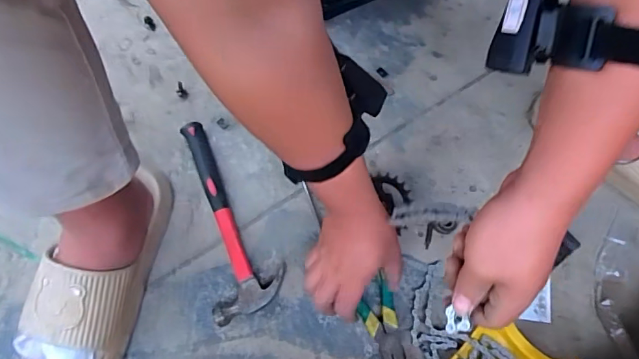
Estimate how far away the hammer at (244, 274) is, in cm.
61.8
